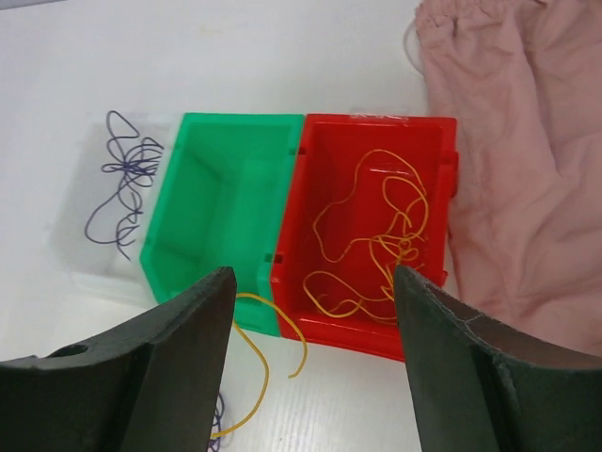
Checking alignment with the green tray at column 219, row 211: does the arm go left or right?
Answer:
Left
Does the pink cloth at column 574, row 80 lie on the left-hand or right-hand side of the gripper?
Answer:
Right
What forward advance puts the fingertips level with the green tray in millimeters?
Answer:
Approximately 201 millimetres
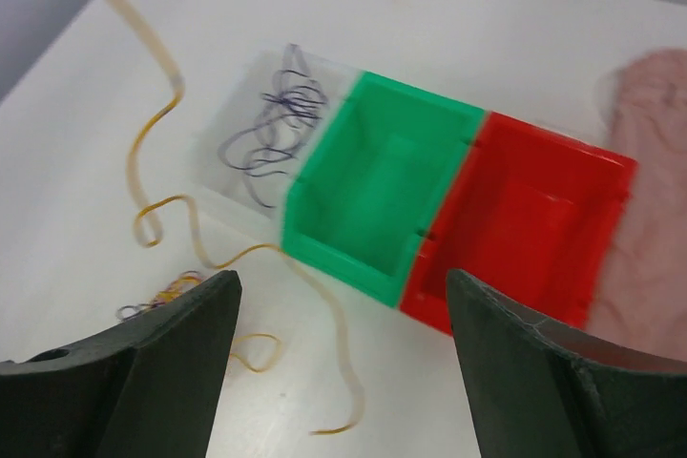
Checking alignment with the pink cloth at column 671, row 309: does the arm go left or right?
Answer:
Right
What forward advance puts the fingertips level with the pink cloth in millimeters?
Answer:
Approximately 66 millimetres
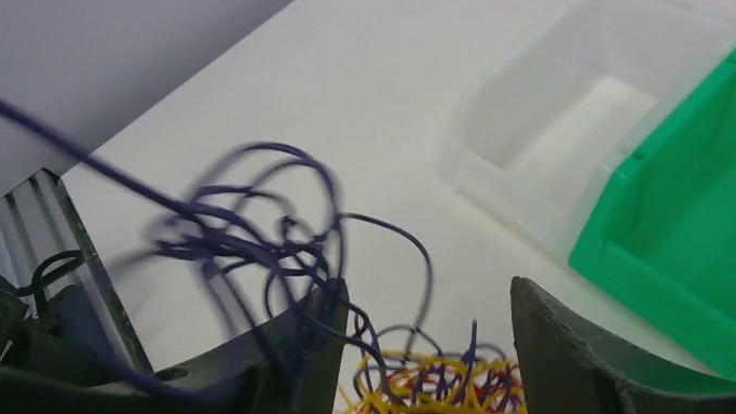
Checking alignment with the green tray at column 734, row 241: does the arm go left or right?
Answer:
Right
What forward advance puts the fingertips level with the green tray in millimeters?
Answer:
Approximately 102 millimetres
